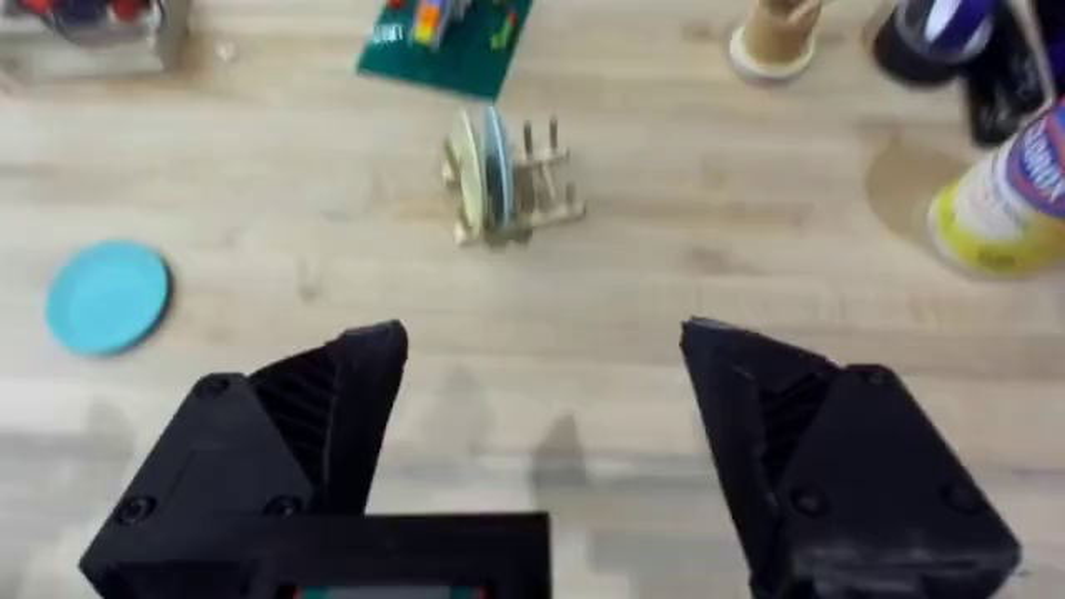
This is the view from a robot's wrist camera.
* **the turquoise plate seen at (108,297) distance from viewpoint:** 23.0 inches.
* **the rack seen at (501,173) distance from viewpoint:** 19.6 inches.
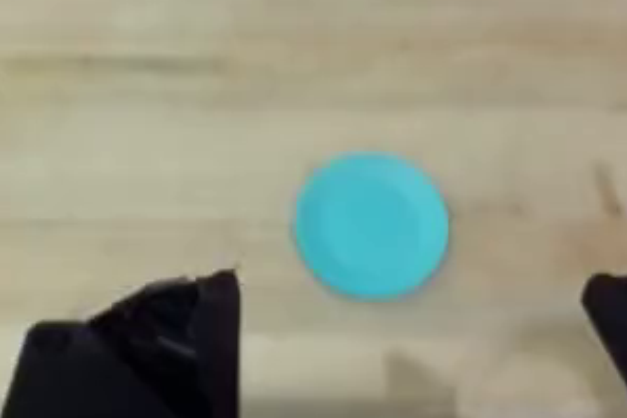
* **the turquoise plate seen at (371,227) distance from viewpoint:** 22.7 inches.
